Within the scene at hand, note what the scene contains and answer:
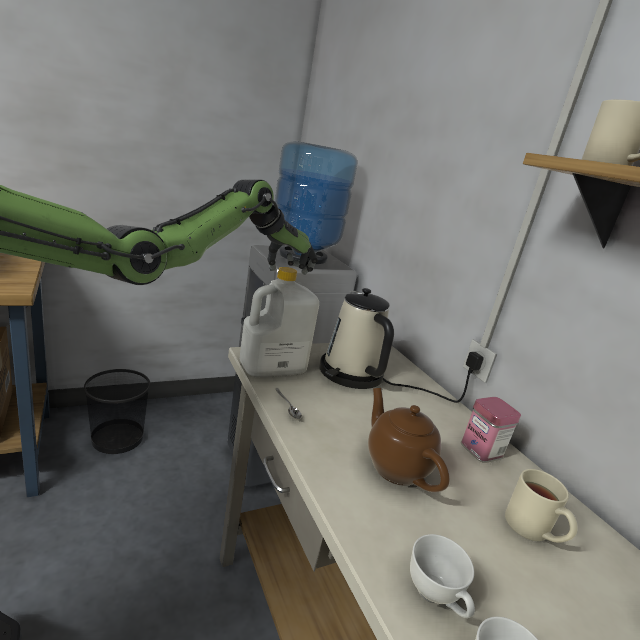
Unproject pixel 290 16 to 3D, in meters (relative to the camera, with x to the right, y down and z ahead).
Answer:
(-0.125, -1.283, 1.854)

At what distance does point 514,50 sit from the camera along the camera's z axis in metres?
1.029

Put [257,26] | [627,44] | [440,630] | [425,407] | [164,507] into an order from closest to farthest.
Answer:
[440,630]
[627,44]
[425,407]
[164,507]
[257,26]

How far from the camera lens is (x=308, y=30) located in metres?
1.906

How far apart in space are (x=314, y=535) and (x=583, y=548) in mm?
477

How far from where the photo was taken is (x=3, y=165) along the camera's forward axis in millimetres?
1652

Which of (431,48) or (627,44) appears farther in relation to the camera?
(431,48)

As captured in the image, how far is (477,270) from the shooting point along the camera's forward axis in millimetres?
1138

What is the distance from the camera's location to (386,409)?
42.55 inches

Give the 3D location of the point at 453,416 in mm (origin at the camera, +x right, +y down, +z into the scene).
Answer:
(337, 243, 1106)

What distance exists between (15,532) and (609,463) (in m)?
1.776

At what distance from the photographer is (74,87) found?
1646mm

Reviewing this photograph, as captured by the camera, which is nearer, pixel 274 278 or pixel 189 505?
pixel 274 278

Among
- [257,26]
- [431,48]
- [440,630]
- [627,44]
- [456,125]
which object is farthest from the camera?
[257,26]

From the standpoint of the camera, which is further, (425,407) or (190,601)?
(190,601)

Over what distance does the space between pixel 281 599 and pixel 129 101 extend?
1.844m

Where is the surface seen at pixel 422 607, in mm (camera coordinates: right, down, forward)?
(145, 405, 619)

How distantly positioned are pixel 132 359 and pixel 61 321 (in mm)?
366

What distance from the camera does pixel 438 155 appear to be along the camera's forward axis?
1.260m

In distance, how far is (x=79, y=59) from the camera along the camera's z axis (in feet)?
5.311

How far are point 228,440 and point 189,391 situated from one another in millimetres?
480

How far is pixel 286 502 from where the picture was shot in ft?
3.048

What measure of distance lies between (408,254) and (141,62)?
129.3 centimetres
